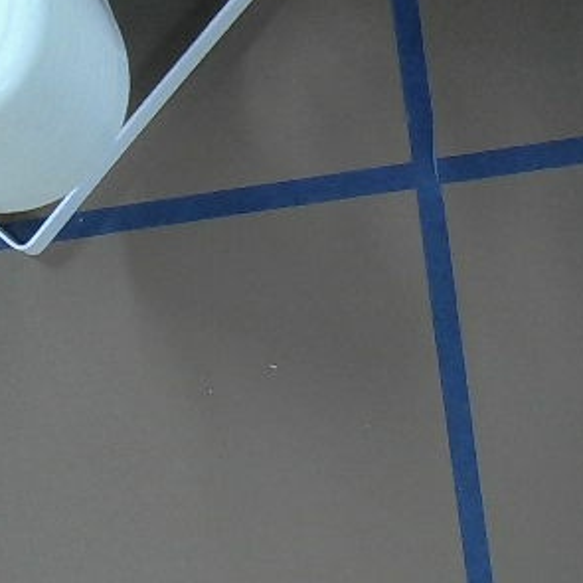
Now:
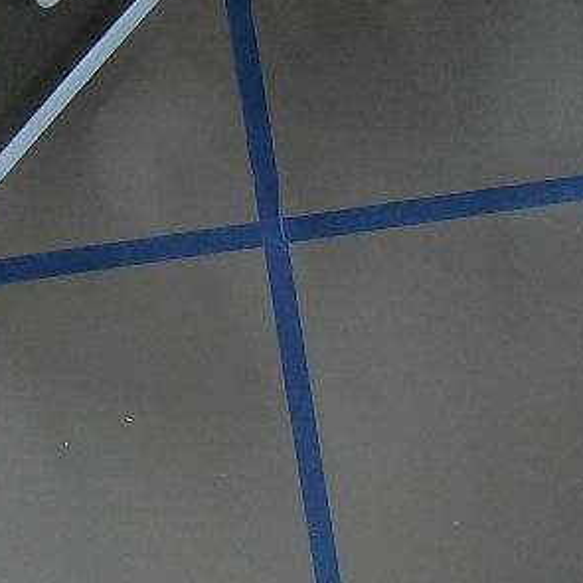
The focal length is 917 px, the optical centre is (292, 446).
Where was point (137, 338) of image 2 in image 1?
[282, 284]
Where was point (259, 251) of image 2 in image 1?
[411, 193]
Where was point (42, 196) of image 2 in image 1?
[190, 137]
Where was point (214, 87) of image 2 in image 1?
[368, 21]
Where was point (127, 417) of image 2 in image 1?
[271, 365]
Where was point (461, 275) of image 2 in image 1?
out of view
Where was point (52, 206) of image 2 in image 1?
[200, 148]
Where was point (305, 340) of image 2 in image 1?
[456, 287]
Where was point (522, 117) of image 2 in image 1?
out of view
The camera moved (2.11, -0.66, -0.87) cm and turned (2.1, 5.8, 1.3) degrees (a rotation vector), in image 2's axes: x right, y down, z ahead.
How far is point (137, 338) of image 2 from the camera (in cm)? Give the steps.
Match in image 1: (282, 284)
Lens distortion: small
Without the rotation = (282, 284) rotated by (-2.1, -5.8, -1.3) degrees = (186, 319)
Disparity in x = 186 - 137 = 49 px
Pixels from centre = 186 - 292 = -106 px
Depth = (focal length * move right - pixels from centre * move ahead) / disparity = (917 * 2.11 - (-106) * (-0.87)) / 49 = (1934.87 - 92.22) / 49 = 1842.65 / 49 = 37.6 cm
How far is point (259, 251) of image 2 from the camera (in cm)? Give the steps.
Match in image 1: (411, 193)
Lens distortion: small
Without the rotation = (411, 193) rotated by (-2.1, -5.8, -1.3) degrees = (312, 229)
Disparity in x = 312 - 259 = 53 px
Pixels from centre = 312 - 292 = 20 px
Depth = (focal length * move right - pixels from centre * move ahead) / disparity = (917 * 2.11 - 20 * (-0.87)) / 53 = (1934.87 - (-17.4)) / 53 = 1952.27 / 53 = 36.8 cm
